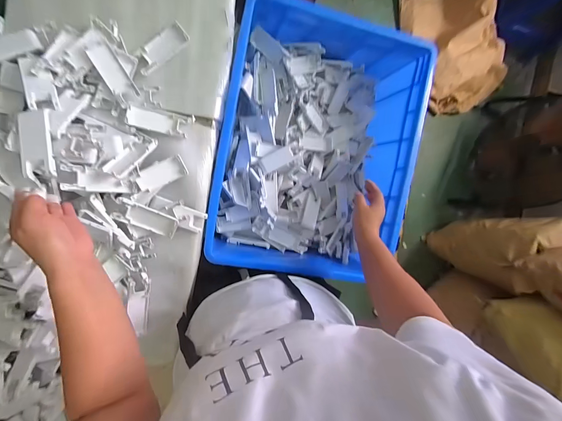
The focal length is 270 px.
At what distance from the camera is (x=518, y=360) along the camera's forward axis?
1.07 meters

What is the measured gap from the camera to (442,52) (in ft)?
4.05

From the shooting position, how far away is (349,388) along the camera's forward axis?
0.22 meters

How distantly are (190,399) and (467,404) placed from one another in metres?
0.21

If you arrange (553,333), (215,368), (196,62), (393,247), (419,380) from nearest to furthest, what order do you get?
(419,380) → (215,368) → (196,62) → (393,247) → (553,333)

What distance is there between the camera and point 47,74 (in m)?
0.39

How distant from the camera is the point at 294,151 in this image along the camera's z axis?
667 millimetres

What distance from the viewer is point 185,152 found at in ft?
1.60

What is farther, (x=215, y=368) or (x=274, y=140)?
(x=274, y=140)

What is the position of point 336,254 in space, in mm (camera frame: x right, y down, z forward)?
(135, 108, 689)

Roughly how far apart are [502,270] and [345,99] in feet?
3.24

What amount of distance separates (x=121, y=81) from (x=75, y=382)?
0.44 m

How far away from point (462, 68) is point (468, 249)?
0.82 m

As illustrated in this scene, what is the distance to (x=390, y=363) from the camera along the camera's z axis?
0.23 metres

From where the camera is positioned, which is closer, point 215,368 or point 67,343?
point 215,368

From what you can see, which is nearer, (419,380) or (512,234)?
(419,380)

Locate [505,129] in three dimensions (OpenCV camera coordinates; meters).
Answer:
(1.070, -0.393, 1.378)

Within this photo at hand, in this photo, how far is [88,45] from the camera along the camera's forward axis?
0.41m

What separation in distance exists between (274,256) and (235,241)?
10.7cm

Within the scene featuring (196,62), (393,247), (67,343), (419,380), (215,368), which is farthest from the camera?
(393,247)

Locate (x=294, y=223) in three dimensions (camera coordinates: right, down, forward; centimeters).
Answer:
(3.1, 3.2, 69.6)

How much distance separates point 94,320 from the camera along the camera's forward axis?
305 millimetres

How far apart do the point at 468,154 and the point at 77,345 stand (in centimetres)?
163.9
